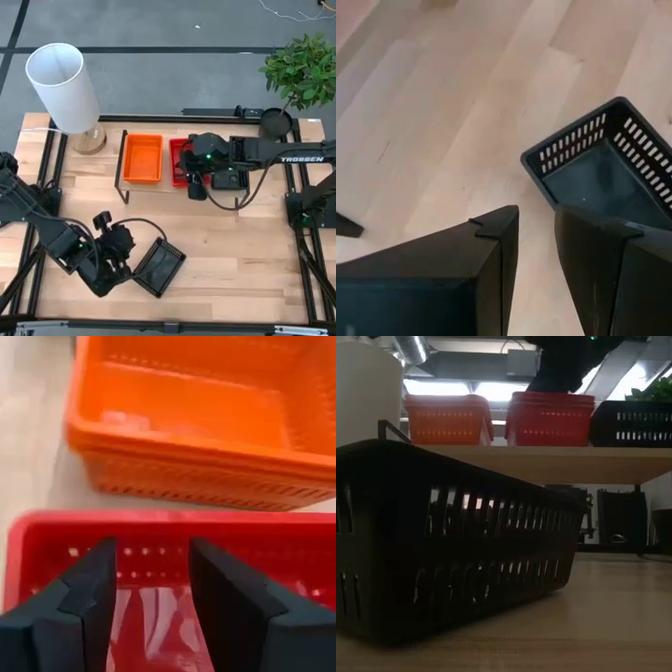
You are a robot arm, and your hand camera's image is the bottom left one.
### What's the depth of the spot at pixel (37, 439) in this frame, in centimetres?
Maybe 35.0cm.

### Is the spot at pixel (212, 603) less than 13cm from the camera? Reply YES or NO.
YES

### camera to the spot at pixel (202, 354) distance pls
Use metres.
About 0.222m from the camera.

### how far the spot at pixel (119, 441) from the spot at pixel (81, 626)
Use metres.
Somewhere around 0.083m.

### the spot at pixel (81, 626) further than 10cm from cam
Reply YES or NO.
NO

